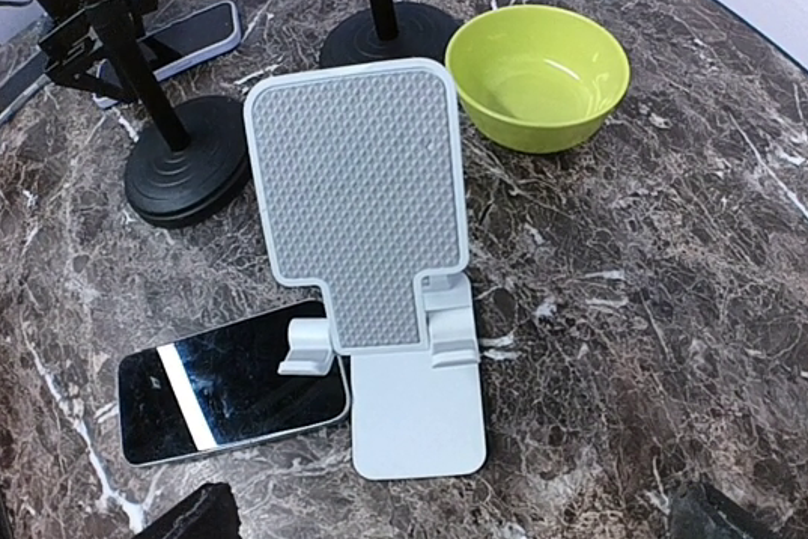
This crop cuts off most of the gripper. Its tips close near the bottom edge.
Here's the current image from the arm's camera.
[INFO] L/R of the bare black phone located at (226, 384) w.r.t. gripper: left
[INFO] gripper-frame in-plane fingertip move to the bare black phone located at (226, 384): left 12.5cm, down 8.7cm
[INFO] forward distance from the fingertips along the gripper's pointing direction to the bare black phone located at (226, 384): 14.3cm
